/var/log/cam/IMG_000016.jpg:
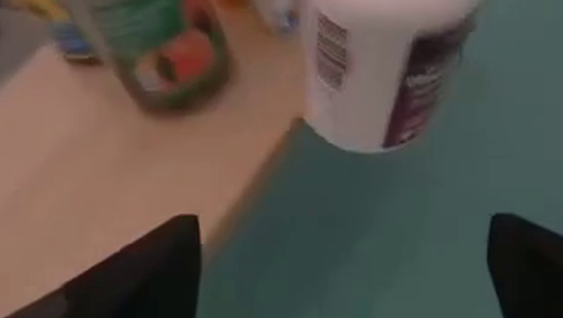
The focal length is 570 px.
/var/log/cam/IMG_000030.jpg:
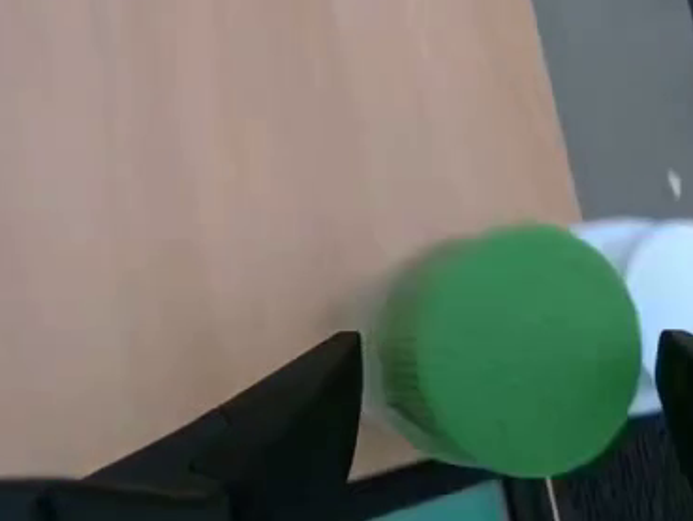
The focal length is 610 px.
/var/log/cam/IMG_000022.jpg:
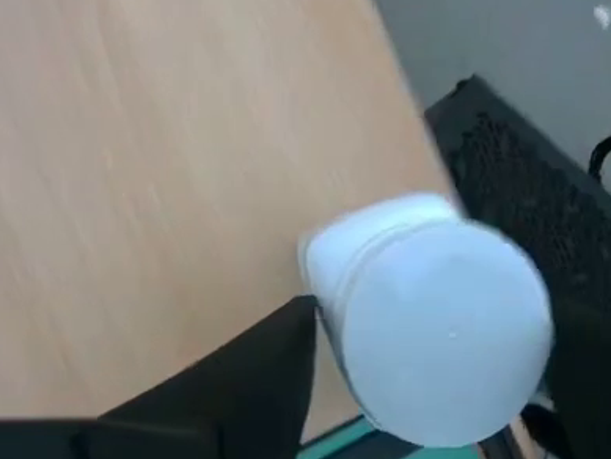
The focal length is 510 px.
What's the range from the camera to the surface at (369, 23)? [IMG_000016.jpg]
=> 172mm
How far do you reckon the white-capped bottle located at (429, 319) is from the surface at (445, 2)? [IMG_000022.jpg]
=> 1267mm
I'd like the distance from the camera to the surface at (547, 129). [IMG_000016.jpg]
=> 408mm
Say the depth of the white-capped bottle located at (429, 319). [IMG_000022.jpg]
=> 90mm
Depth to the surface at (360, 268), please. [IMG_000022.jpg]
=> 92mm
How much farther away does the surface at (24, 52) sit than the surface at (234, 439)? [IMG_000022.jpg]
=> 97mm
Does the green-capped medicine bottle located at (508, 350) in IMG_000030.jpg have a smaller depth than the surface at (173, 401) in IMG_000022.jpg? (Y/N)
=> N
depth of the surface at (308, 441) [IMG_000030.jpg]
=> 80mm
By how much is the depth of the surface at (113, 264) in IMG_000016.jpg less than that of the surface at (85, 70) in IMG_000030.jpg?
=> 107mm
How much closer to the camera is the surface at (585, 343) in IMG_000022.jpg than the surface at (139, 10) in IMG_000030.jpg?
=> 117mm
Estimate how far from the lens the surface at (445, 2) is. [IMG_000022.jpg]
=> 1183mm
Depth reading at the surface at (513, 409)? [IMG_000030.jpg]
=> 100mm
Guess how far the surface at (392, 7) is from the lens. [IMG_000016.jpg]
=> 166mm
